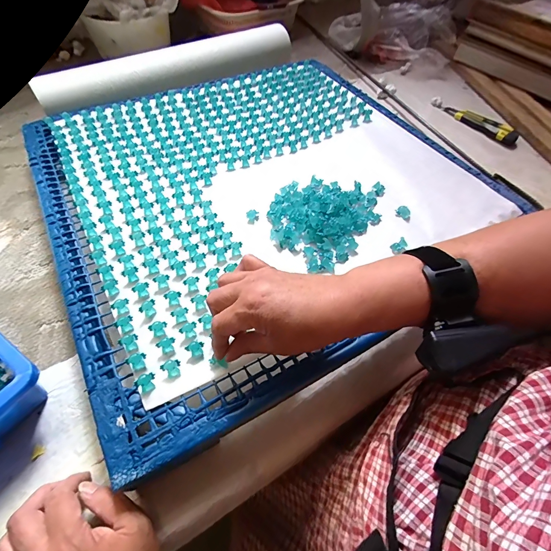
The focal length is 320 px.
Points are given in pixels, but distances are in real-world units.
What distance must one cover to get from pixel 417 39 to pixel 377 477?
1.086 metres

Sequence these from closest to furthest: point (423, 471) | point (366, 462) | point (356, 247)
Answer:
point (423, 471)
point (366, 462)
point (356, 247)

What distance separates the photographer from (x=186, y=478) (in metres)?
0.310

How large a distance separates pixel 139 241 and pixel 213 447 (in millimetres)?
259

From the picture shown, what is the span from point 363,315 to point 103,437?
0.815 feet

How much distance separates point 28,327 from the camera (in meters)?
0.400

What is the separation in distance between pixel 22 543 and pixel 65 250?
0.953 ft

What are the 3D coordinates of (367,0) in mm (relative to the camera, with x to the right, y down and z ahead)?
(231, -692, 799)

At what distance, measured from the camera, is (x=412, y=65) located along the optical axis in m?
0.854

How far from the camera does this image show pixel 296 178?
19.75 inches

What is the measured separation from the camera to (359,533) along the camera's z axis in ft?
0.801

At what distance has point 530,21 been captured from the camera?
70.3 centimetres

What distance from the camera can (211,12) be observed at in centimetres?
82.3

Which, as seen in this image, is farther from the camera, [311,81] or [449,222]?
[311,81]

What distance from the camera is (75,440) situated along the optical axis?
32.9 cm

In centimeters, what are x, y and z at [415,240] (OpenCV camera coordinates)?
(18.6, -4.6, 42.1)

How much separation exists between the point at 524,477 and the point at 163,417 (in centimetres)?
26.4

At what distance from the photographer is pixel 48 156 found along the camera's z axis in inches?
19.72

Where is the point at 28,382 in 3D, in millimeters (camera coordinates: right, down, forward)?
(-229, 99, 295)

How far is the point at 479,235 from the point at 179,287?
31.1cm

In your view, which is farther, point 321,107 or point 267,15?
point 267,15

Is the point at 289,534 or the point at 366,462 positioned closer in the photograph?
the point at 366,462

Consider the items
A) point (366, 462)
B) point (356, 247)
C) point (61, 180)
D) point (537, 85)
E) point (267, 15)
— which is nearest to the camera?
point (366, 462)
